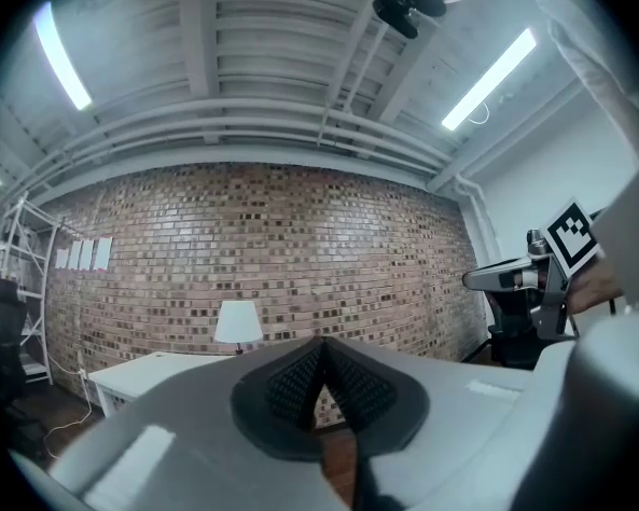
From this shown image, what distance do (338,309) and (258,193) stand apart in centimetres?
117.4

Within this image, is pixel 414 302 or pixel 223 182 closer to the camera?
pixel 223 182

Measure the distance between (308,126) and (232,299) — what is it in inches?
60.77

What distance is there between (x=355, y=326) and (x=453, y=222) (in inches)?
85.98

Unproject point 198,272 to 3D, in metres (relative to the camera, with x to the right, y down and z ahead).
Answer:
(-0.866, 0.118, 1.009)

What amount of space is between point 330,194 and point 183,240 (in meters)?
1.316

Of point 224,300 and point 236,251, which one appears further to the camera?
point 236,251

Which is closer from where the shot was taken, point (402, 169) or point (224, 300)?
point (224, 300)

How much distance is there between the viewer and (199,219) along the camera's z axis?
111.0cm

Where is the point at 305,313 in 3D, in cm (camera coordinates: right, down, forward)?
(-10.2, 41.8, 113.2)

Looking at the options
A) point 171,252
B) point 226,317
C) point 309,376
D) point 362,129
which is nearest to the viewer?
point 309,376

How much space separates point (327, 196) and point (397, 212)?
0.821 m

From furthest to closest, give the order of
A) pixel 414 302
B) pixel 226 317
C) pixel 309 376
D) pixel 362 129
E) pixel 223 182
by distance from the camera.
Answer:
pixel 362 129
pixel 414 302
pixel 223 182
pixel 226 317
pixel 309 376

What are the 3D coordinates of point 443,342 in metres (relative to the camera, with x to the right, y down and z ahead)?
(1.345, 0.944, 1.378)

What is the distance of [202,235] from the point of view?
42.63 inches

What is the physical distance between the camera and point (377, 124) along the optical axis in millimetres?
1247

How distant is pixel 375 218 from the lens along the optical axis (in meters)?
1.561

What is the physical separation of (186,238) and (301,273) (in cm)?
93.0

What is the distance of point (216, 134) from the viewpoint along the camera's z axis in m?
1.116

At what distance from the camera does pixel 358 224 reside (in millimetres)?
1477

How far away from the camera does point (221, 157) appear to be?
130.8cm

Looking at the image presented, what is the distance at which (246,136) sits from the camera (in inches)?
58.64

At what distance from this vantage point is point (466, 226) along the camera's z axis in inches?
83.59
